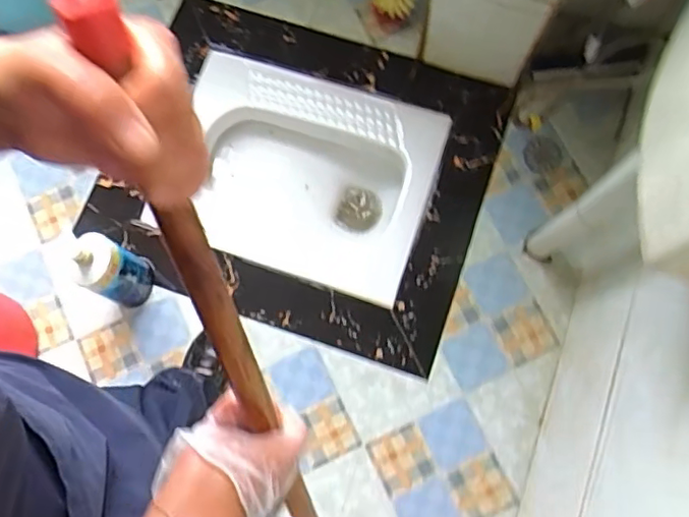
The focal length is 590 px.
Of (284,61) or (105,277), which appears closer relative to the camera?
(105,277)

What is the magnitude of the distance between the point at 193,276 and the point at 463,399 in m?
0.874

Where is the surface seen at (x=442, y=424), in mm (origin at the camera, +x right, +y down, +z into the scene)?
(182, 309, 1099)

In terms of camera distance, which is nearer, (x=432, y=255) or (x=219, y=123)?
(x=432, y=255)

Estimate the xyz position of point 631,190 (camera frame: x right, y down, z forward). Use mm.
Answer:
(388, -92, 800)

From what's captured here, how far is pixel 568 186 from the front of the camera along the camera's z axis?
1.173m

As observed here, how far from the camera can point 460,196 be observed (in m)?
1.232

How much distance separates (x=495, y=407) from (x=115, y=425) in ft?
2.315

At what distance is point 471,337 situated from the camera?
1.124m

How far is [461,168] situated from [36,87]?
1.046m

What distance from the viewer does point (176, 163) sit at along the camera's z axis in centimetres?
26.6

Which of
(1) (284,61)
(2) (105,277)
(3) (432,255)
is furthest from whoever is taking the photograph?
(1) (284,61)

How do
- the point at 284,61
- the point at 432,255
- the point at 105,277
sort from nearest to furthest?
the point at 105,277, the point at 432,255, the point at 284,61

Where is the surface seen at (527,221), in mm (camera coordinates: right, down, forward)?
(360, -73, 1162)

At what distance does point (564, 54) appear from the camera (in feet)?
3.790

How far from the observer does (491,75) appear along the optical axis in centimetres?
120.0

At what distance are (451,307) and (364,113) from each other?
0.456 metres

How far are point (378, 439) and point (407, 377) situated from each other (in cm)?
12.7

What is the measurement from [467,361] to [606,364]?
23.9cm

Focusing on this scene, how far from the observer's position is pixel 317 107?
1.290 meters

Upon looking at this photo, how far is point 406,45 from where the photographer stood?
1.251 metres

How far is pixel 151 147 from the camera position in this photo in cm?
23.7

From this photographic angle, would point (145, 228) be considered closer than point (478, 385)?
No
